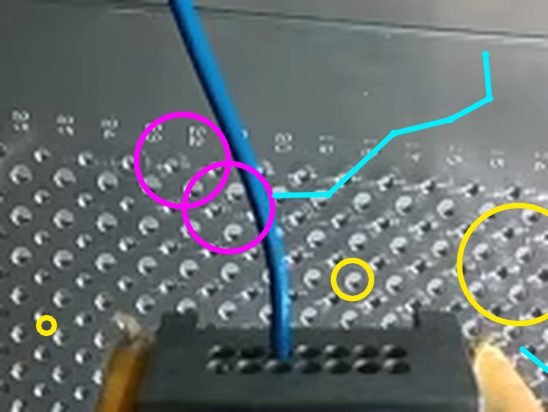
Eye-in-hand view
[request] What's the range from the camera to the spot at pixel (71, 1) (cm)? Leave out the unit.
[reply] 42.7
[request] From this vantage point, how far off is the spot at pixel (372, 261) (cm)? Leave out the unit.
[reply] 45.7
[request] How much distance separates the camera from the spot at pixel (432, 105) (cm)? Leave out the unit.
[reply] 43.5
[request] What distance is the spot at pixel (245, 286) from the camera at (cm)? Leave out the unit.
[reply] 45.9
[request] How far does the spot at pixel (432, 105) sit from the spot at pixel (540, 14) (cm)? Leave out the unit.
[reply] 6.1
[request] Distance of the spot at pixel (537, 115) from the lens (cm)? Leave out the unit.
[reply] 43.5
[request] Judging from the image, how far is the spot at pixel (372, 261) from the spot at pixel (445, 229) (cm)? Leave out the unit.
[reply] 3.8
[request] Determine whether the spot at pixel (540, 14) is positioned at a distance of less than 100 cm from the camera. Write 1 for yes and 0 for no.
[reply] 1
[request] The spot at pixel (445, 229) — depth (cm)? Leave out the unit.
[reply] 45.1
